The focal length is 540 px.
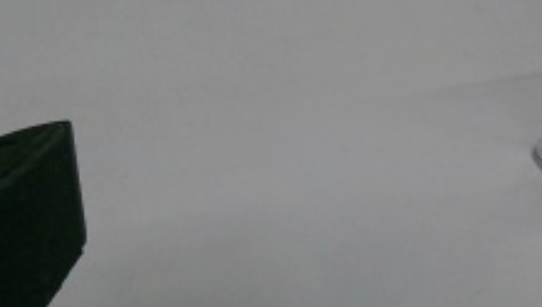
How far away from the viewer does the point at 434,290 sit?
199mm

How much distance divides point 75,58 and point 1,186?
0.192m

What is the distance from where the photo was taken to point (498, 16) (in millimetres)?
320

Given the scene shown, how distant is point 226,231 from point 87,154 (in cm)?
6.4

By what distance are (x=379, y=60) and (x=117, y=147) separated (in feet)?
0.459

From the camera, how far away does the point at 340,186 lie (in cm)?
22.3

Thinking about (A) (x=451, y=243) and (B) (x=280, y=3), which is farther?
(B) (x=280, y=3)

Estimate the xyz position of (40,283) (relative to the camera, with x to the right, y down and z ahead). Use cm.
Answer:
(-3.3, 1.9, 8.0)

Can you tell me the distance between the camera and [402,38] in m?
0.292

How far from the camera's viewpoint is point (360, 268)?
201mm

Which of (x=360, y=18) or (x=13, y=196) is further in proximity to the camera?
(x=360, y=18)

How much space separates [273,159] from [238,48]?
0.070m

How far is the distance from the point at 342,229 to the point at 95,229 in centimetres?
9.2

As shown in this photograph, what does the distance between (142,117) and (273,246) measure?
0.266ft

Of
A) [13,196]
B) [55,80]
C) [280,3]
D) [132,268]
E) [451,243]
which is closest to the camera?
[13,196]

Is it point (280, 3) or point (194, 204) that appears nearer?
point (194, 204)

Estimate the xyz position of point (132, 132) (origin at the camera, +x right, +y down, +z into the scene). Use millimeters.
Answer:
(-57, -9, 227)

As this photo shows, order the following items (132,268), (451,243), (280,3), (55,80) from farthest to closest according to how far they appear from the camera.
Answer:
(280,3) > (55,80) > (451,243) > (132,268)

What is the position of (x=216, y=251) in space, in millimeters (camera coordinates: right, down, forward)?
(-19, 35, 198)

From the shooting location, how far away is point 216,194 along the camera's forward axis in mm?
213

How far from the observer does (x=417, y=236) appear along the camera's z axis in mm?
213

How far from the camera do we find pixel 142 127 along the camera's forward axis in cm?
22.9

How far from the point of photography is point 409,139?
9.66 inches
